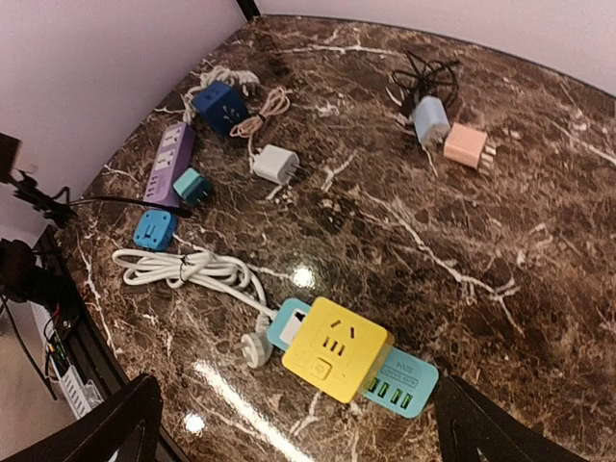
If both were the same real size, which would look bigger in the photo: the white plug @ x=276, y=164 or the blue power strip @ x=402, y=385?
The blue power strip.
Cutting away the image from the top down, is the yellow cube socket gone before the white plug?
No.
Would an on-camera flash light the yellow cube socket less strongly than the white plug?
No.
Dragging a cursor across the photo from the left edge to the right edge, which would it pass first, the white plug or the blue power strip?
The white plug.
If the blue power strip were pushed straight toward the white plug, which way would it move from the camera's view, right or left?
Left.
